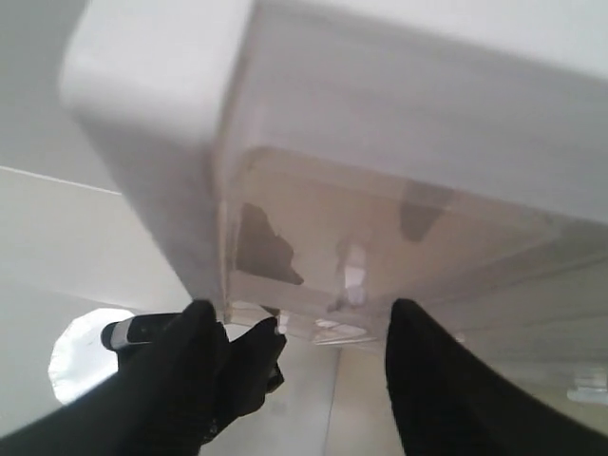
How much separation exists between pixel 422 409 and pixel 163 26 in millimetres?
82

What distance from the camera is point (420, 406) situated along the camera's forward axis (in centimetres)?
9.4

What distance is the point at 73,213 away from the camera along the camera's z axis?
0.951m

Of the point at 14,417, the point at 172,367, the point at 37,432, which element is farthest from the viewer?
the point at 14,417

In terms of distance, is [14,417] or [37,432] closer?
[37,432]

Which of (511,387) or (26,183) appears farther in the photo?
(26,183)

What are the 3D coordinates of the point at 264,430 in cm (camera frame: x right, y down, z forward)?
(-6.7, 40.3, 85.1)

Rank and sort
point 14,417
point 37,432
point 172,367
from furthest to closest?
1. point 14,417
2. point 172,367
3. point 37,432

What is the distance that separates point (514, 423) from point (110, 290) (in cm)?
92.5

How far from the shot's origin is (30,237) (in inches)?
36.25

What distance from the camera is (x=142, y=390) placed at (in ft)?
0.252

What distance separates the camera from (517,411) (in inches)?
2.82

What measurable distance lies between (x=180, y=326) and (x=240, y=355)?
0.800 feet

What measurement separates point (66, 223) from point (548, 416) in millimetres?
1006

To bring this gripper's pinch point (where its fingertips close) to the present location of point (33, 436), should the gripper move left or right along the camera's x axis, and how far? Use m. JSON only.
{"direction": "left", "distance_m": 0.035}

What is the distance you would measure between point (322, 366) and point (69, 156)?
594 millimetres

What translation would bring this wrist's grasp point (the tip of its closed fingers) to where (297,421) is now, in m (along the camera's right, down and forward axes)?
(-0.006, 0.360, 0.743)

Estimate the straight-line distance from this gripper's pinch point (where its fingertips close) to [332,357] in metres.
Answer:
0.834

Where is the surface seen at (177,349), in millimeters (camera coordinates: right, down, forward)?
(-25, 28, 93)

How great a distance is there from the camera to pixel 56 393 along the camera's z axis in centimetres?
82.0

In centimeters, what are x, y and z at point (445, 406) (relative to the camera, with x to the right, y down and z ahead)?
(2.5, 3.4, 8.1)

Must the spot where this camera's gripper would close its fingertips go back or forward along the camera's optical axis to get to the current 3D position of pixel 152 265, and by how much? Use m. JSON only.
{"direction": "forward", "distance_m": 0.806}

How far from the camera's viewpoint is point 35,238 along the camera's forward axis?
92.1 cm

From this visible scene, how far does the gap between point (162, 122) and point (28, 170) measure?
3.313 feet

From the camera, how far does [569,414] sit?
0.285 metres

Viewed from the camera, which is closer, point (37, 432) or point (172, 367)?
point (37, 432)

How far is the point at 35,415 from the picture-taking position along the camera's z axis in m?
0.796
